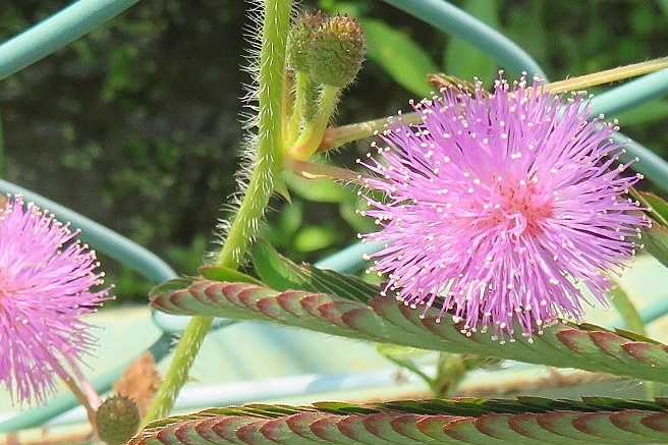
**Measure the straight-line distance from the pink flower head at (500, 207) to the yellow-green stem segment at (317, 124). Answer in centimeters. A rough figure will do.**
2 centimeters

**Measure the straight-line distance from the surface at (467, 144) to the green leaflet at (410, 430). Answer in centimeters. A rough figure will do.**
2 centimeters

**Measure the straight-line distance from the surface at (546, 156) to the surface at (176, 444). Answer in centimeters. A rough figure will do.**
3 centimeters

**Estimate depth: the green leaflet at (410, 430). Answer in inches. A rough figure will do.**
4 inches

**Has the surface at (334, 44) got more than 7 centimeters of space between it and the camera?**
Yes

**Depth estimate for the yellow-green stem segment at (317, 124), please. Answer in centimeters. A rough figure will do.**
11 centimeters

